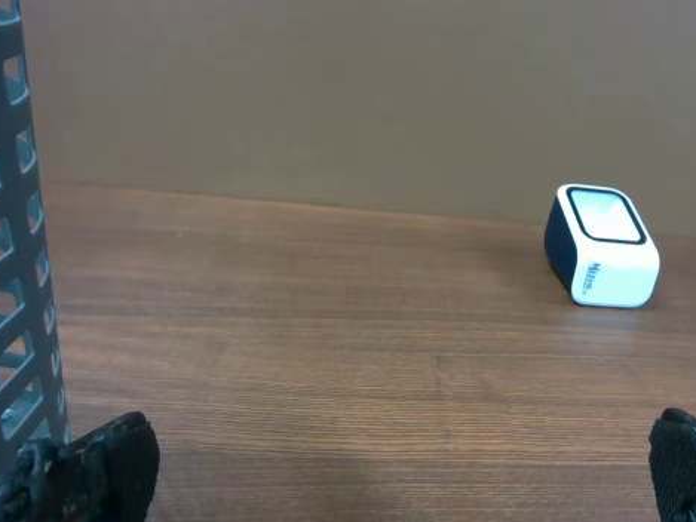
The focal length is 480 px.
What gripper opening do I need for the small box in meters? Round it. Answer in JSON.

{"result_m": 0.11}

